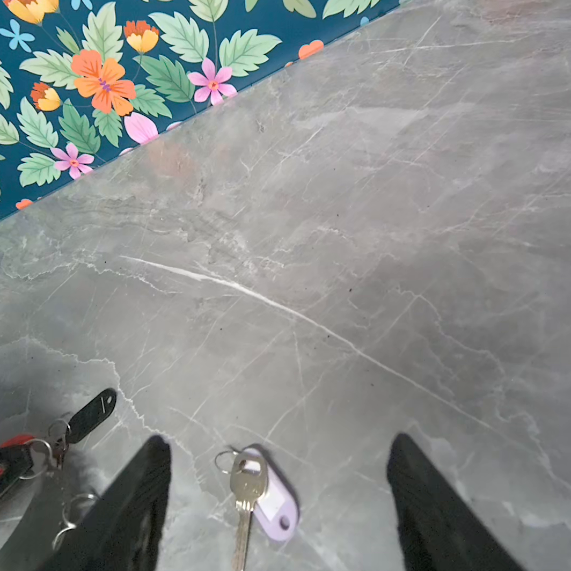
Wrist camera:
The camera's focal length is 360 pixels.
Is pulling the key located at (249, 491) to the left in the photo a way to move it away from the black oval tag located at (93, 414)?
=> no
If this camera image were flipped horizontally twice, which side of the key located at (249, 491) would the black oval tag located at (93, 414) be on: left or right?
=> left
